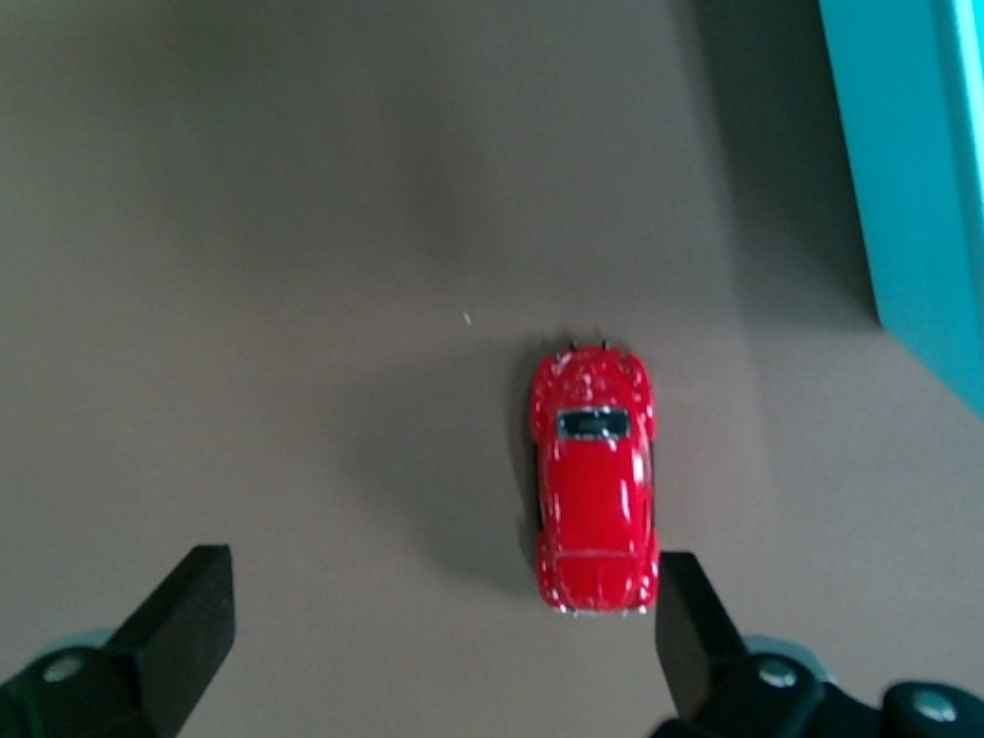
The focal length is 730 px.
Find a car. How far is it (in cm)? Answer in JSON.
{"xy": [593, 426], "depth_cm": 25.2}
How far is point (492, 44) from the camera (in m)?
0.26
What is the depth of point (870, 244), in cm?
25.0
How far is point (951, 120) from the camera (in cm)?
16.0
